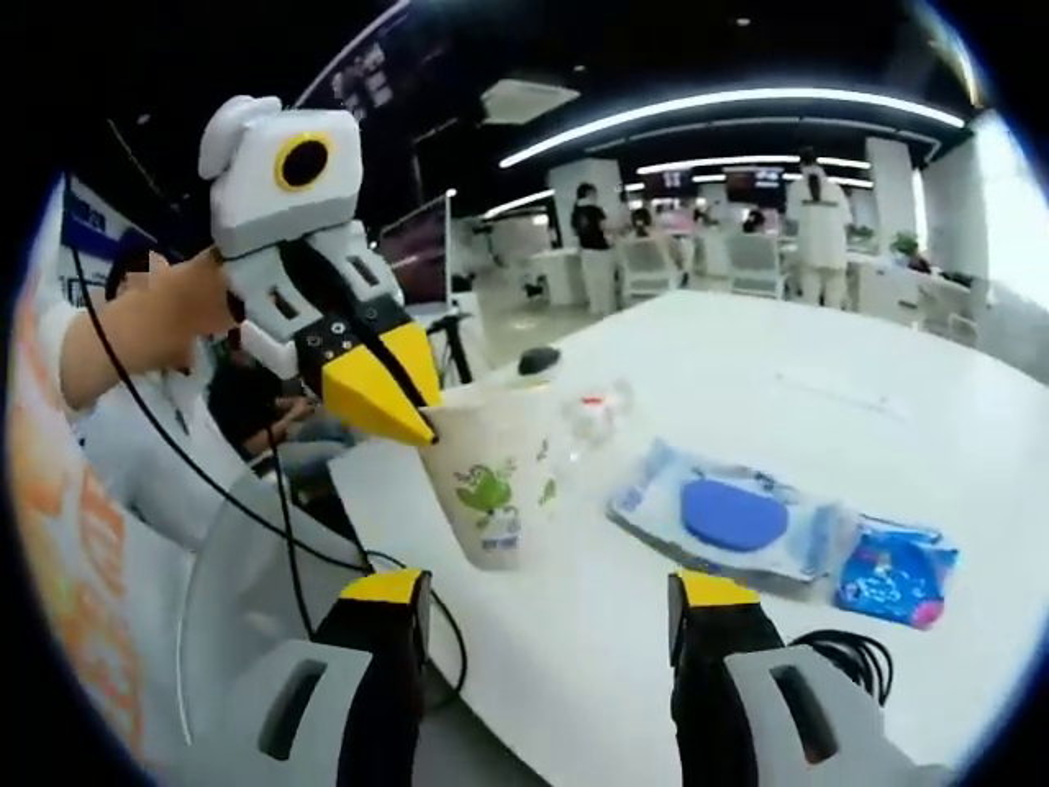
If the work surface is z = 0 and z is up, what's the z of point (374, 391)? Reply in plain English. Measured up from the work surface, point (374, 391) is at 216 millimetres.
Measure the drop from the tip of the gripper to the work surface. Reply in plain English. To bring its tips level with the work surface, the hand must descend 142 millimetres.
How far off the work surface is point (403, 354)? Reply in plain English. Measured up from the work surface, point (403, 354) is at 222 millimetres.
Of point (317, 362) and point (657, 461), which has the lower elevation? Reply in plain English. Of point (317, 362) and point (657, 461), point (657, 461) is lower.
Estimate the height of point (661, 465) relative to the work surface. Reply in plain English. Measured up from the work surface, point (661, 465) is at 20 millimetres.
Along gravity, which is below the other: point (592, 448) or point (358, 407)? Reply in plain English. The one that's lower is point (592, 448).
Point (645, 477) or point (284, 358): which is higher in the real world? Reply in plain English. The one that's higher is point (284, 358).
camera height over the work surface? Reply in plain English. The lens's height over the work surface is 252 millimetres.
